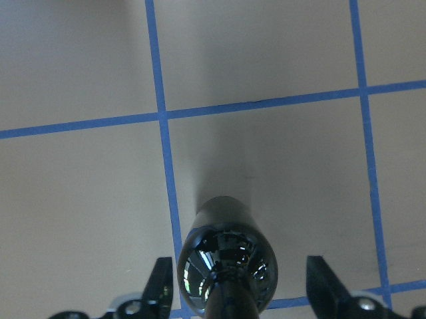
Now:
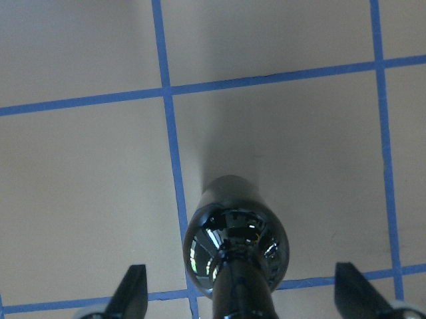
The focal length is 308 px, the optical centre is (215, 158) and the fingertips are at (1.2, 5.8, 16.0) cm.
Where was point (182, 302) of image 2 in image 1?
out of view
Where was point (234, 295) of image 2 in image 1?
[224, 315]
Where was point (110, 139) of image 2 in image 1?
[107, 162]
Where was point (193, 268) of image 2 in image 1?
[186, 289]
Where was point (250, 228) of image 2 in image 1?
[241, 250]
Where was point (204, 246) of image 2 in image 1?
[197, 267]
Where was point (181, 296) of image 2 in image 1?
[175, 316]
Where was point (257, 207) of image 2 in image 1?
[247, 229]
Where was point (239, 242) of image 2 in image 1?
[230, 264]
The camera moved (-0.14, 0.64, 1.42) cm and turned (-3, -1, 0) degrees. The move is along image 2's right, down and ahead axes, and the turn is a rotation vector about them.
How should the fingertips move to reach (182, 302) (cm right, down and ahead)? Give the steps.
Same point in image 1: out of view, so can't triangulate
Depth by eye ≈ 36.8 cm
Right of the camera ≈ -4.1 cm
Down from the camera ≈ 17.1 cm
Offset = (right, down, depth) - fingertips = (-4.1, 17.1, 36.8) - (1.2, 5.8, 16.0) = (-5.3, 11.3, 20.8) cm
Between the fingers? no
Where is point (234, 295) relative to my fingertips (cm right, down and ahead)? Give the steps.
Same point in image 1: (224, 315)
Lens distortion: small
Without the rotation = (224, 315) rotated by (3, 1, 0) degrees = (229, 295)
Shift in x = 229 - 234 = -5 px, too small to triangulate
Depth by eye ≈ 14.0 cm
Right of the camera = (x - centre x) · depth / focal length = (234 - 215) · 14.0 / 308 = 0.9 cm
Down from the camera = (y - centre y) · depth / focal length = (295 - 158) · 14.0 / 308 = 6.2 cm
Offset = (right, down, depth) - fingertips = (0.9, 6.2, 14.0) - (1.2, 5.8, 16.0) = (-0.3, 0.4, -2.0) cm
Between the fingers? yes
